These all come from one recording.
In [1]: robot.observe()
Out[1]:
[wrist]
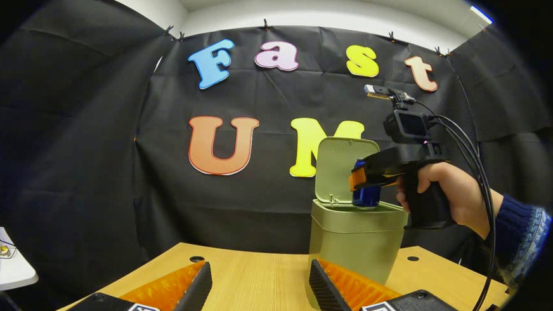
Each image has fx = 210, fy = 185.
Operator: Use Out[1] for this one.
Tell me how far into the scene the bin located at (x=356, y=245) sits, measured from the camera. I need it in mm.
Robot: 313 millimetres
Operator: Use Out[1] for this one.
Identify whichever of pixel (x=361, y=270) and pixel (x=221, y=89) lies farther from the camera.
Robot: pixel (x=221, y=89)
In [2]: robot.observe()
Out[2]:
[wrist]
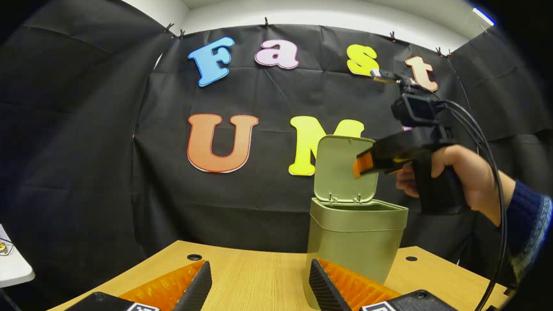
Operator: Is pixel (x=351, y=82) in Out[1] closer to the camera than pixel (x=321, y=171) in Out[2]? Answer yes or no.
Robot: no
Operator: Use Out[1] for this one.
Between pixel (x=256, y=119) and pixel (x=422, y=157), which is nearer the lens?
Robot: pixel (x=422, y=157)
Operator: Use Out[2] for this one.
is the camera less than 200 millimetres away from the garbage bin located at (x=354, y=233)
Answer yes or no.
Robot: no
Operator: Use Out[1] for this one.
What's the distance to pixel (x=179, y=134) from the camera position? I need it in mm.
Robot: 799 millimetres
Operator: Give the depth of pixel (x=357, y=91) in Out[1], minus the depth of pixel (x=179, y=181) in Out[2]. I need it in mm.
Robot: 136 millimetres
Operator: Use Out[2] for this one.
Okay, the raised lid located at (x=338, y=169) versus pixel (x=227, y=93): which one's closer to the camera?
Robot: the raised lid located at (x=338, y=169)
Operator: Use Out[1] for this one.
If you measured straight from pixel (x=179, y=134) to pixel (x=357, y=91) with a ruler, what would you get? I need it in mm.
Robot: 844 millimetres
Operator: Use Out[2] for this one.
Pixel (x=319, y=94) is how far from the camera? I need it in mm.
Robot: 894 millimetres
